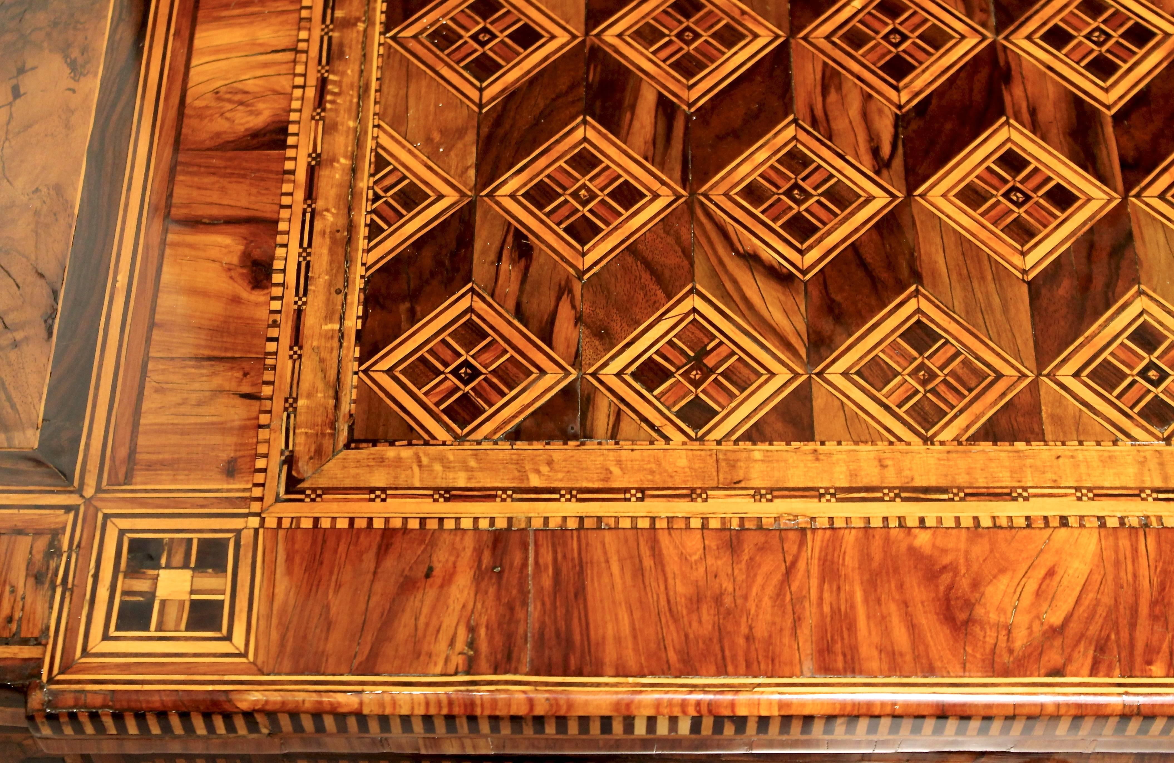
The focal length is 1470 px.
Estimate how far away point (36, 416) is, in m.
0.56
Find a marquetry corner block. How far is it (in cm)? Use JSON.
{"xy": [167, 589], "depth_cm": 53.4}
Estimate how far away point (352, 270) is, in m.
0.58
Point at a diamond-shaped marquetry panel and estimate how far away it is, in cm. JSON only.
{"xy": [465, 371], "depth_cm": 56.6}
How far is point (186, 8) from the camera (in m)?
0.62
